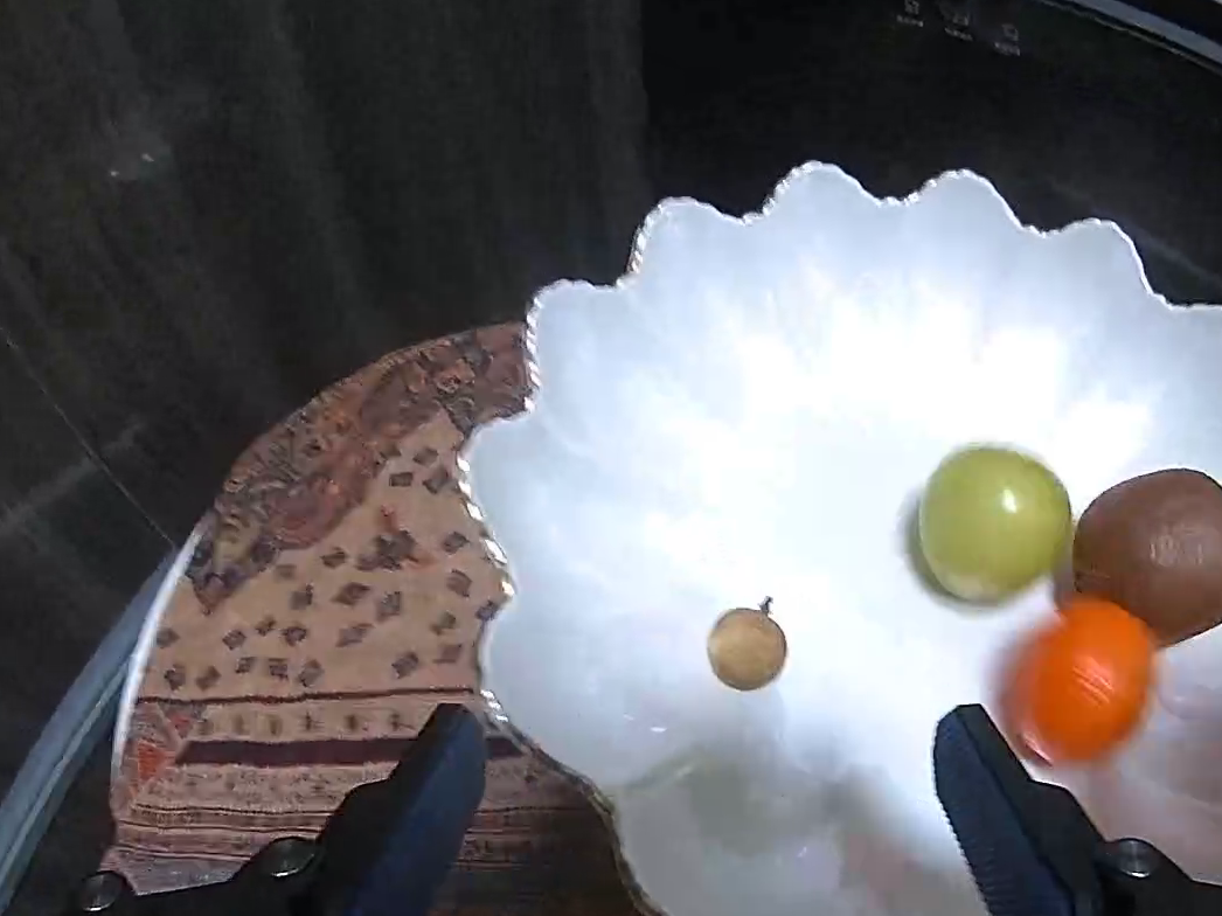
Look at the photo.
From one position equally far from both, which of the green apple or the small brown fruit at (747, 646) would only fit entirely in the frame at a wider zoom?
the green apple
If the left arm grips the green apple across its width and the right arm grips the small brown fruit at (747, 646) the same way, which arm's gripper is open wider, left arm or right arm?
left arm
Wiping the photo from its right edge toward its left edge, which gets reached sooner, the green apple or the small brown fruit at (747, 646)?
the green apple
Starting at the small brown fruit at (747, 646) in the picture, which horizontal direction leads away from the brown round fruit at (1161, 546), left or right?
left
